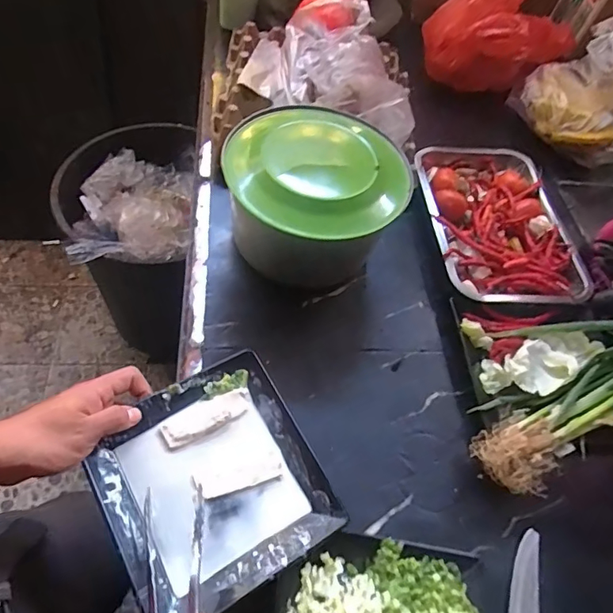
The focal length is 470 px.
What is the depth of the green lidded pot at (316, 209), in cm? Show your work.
Edge pixels: (223, 181), (414, 181)
True size ≈ 25.5 cm
Apparent size = 414 − 223 = 191 px
Depth = focal length × true size ÷ apparent size = 470 × 25.5 ÷ 191 = 62.7 cm
